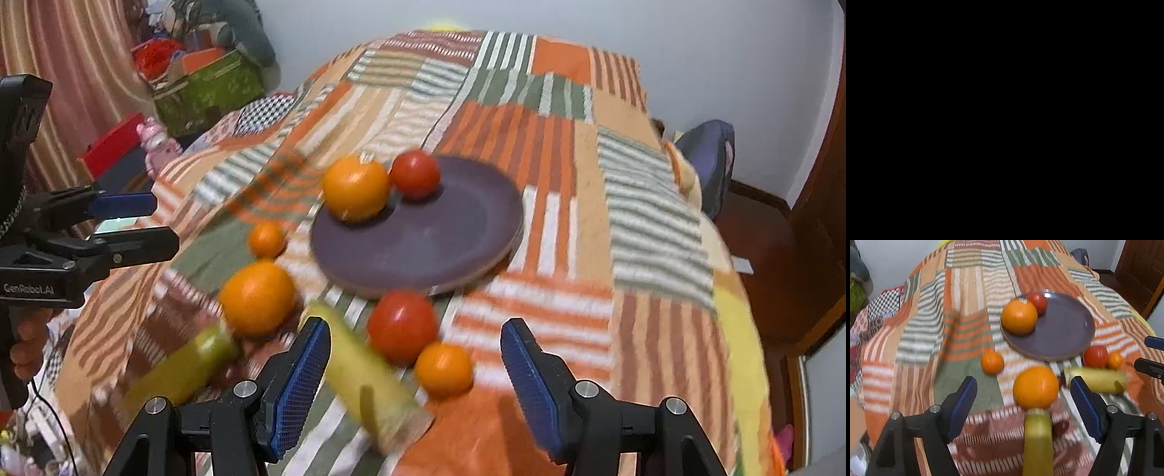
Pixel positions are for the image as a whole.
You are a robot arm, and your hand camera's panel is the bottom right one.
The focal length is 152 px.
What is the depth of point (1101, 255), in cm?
164.1
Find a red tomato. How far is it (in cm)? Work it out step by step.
Location: (1037, 302)
Edges: (1032, 293), (1045, 312)
Size in pixels = √((1045 − 1032)² + (312 − 293)²) = 23 px
Physical size ≈ 4.8 cm
Depth = focal length × physical size ÷ size in pixels = 152 × 4.8 ÷ 23 = 31.7 cm
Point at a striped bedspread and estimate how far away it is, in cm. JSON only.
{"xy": [965, 307], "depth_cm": 34.2}
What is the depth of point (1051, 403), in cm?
18.1
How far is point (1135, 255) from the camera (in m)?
1.394
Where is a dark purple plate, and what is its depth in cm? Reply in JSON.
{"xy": [1063, 337], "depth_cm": 29.0}
